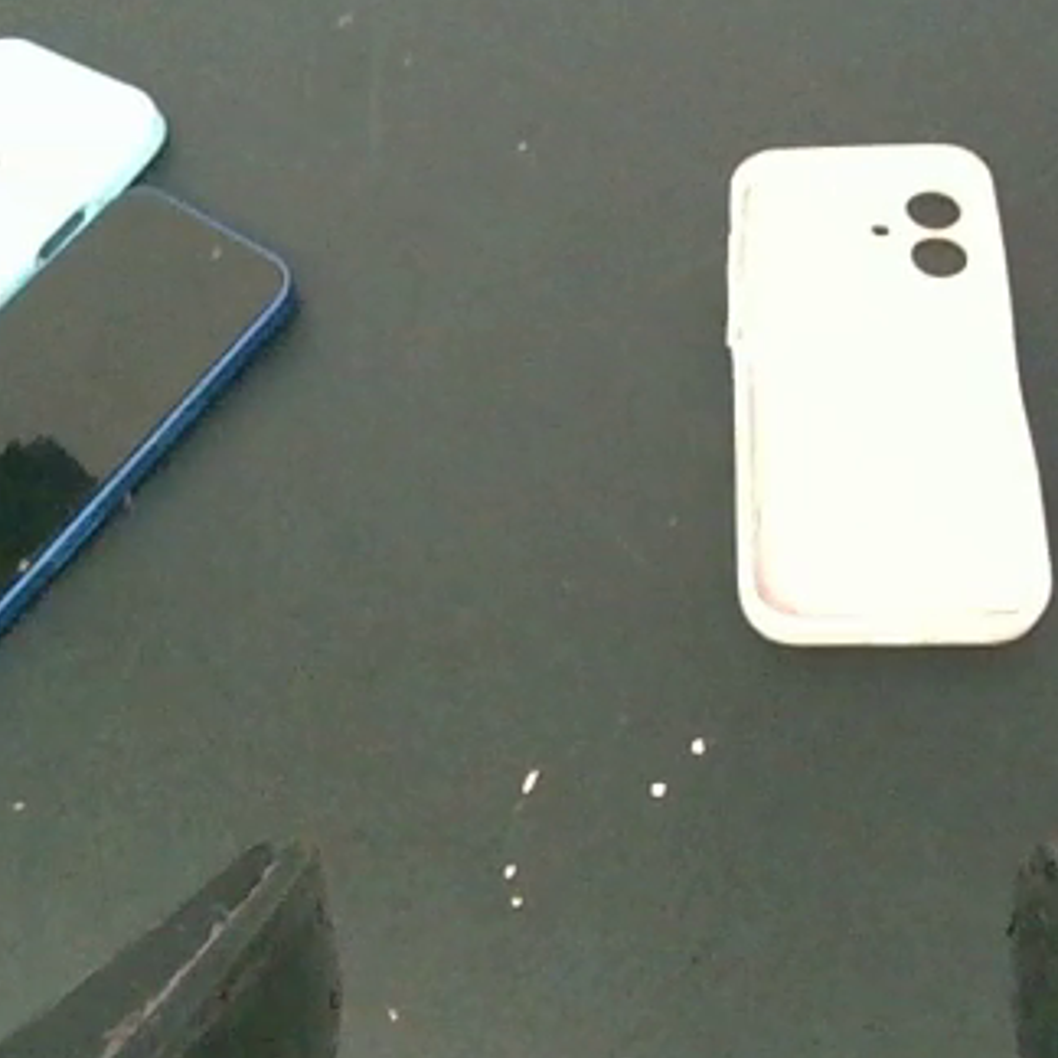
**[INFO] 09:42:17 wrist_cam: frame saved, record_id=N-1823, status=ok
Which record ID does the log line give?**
The record ID is N-1823.

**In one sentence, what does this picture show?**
It shows a pale phone case and parts of two other phone-like items lying on a dark surface, with your gripper's fingers at the bottom edge.

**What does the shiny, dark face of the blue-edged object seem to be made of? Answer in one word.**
Glass

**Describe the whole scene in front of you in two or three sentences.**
You are looking down at a dark grey surface dotted with small pale specks. A cream-white phone case with two round camera holes lies on the right, while a blue-edged object with a dark glossy face and a pale, bluish-edged item are cut off at the left. The dark tips of your gripper show in the bottom corners.

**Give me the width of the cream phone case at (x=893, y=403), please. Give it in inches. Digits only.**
3.0

